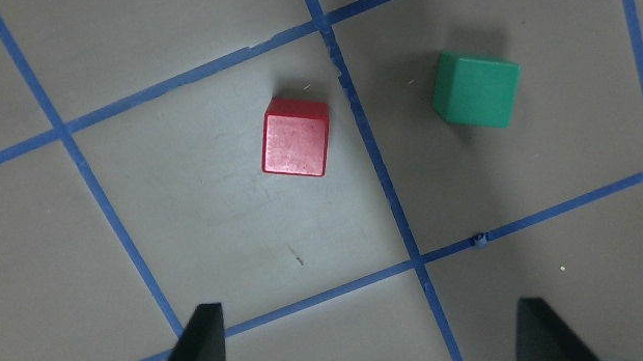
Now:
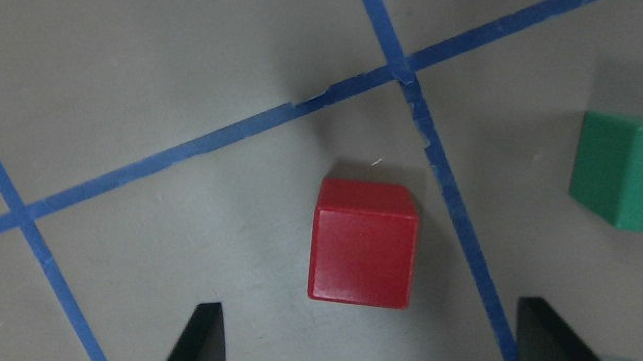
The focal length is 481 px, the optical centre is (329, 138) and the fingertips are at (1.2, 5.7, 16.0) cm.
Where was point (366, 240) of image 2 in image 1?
[298, 133]
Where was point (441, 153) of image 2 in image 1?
[349, 80]
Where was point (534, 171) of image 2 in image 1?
[409, 91]
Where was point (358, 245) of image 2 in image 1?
[293, 136]
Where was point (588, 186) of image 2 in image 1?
[438, 98]
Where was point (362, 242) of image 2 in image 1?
[295, 134]
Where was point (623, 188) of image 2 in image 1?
[449, 96]
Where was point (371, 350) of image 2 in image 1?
[305, 214]
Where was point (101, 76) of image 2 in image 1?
[116, 29]
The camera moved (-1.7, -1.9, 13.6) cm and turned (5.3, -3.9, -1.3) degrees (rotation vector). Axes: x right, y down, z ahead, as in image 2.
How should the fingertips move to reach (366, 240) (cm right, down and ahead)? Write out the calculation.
Match in image 1: (298, 133)
Lens distortion: small
Corrected for the turn = (298, 133) rotated by (-5.3, 3.9, 1.3) degrees = (330, 177)
Shift in y = 177 - 240 = -63 px
Pixels from centre = 177 - 138 = 39 px
Depth = (focal length * move down - pixels from centre * move ahead) / shift = (481 * (-1.9) - 39 * 13.6) / (-63) = (-913.9 - 530.4) / (-63) = -1444.3 / (-63) = 22.9 cm
Right of the camera = (x - centre x) * depth / focal length = (366 - 329) * 22.9 / 481 = 1.8 cm
Down from the camera = (y - centre y) * depth / focal length = (240 - 138) * 22.9 / 481 = 4.9 cm
From the fingertips = (right, down, depth) - fingertips = (1.8, 4.9, 22.9) - (1.2, 5.7, 16.0) = (0.6, -0.8, 6.9) cm
Would closing now pinch that exact spot? no
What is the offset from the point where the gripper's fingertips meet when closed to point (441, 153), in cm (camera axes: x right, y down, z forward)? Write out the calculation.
Match in image 1: (349, 80)
Lens distortion: small
Corrected for the turn = (349, 80) rotated by (-5.3, 3.9, 1.3) degrees = (383, 125)
Shift in x = 383 - 441 = -58 px
Pixels from centre = 383 - 329 = 54 px
Depth = (focal length * move right - pixels from centre * move ahead) / shift = (481 * (-1.7) - 54 * 13.6) / (-58) = (-817.7 - 734.4) / (-58) = -1552.1 / (-58) = 26.8 cm
Right of the camera = (x - centre x) * depth / focal length = (441 - 329) * 26.8 / 481 = 6.2 cm
Down from the camera = (y - centre y) * depth / focal length = (153 - 138) * 26.8 / 481 = 0.8 cm
From the fingertips = (right, down, depth) - fingertips = (6.2, 0.8, 26.8) - (1.2, 5.7, 16.0) = (5.0, -4.9, 10.8) cm
Would closing now pinch that exact spot? no
